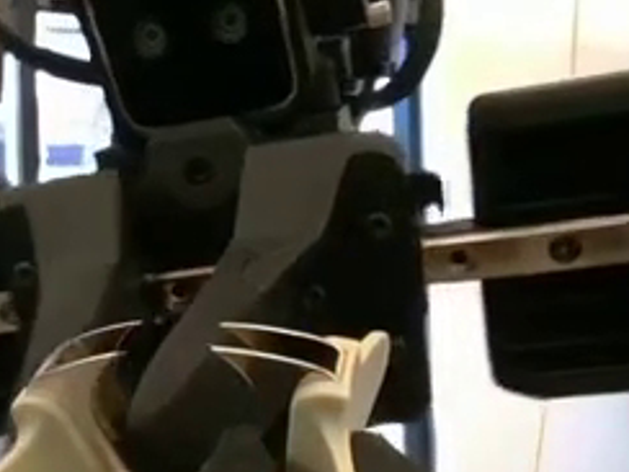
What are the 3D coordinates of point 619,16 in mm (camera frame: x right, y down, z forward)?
(1194, -857, 3566)

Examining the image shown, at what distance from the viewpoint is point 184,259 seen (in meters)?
0.191

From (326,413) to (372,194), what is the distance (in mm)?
76

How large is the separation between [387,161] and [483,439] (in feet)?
10.764

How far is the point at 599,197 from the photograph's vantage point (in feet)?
0.594

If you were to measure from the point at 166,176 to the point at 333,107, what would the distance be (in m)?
0.044

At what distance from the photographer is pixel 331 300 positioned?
17.0 cm

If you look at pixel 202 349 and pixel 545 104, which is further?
pixel 545 104

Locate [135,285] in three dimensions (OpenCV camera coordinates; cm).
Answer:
(-3.9, 1.1, 17.6)

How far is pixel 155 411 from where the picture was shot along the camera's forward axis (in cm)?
11.8

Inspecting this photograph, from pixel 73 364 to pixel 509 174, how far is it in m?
0.101

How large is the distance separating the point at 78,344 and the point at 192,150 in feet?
0.249

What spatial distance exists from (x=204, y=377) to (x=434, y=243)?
0.261 feet

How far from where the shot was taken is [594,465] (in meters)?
3.419

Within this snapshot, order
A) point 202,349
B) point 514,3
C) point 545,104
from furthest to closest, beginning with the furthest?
point 514,3 > point 545,104 > point 202,349

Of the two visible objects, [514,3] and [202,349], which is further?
[514,3]

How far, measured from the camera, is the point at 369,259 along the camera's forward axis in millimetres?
171

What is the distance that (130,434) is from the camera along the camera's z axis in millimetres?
119

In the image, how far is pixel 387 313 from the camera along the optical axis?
0.564 ft

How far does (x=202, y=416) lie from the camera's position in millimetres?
119

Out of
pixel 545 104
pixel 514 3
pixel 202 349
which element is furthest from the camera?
pixel 514 3

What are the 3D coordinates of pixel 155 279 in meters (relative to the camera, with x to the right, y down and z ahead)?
(-0.036, 0.010, 0.185)
